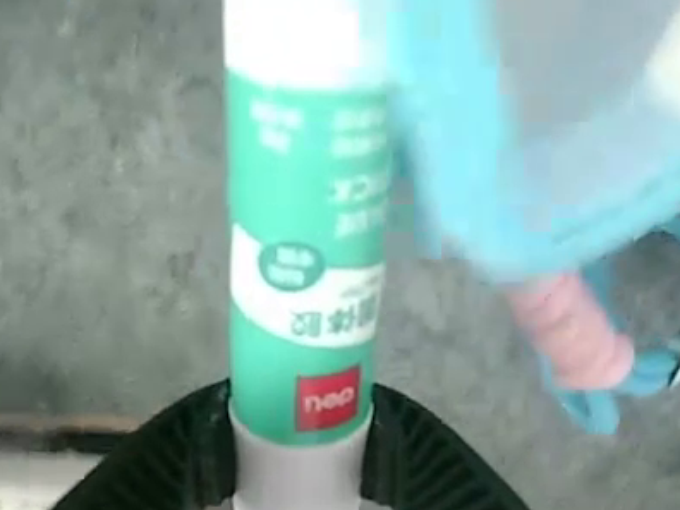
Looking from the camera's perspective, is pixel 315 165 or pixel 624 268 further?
pixel 624 268

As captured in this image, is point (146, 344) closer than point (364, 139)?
No

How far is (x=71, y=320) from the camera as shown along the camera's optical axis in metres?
0.22

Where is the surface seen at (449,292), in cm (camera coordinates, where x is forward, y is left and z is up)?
(20.5, -2.9, -1.0)

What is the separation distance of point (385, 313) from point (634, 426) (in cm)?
8.2

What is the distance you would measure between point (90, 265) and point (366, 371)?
121mm

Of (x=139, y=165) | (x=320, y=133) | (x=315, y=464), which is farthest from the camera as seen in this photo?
(x=139, y=165)

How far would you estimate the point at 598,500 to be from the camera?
23.7cm

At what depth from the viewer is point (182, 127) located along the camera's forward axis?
0.19 m

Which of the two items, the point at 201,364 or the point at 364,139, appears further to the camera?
the point at 201,364

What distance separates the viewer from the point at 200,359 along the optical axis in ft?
0.73

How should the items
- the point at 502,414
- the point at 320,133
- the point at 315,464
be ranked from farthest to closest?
the point at 502,414
the point at 315,464
the point at 320,133

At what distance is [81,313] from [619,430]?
0.517 ft

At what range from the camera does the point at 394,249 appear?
0.20m

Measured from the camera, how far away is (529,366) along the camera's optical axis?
215 mm

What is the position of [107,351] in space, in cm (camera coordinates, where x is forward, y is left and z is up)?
(22.3, 6.7, -2.8)

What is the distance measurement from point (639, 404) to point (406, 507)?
14.0 centimetres

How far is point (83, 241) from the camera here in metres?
0.21

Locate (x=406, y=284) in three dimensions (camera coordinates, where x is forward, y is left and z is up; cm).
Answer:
(20.5, -1.8, -0.8)

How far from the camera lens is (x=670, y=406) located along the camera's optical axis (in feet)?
0.72

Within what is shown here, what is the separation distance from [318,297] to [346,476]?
0.04m

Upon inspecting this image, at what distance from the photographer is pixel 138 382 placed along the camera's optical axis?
0.23 meters

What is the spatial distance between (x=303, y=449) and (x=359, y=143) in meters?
0.05
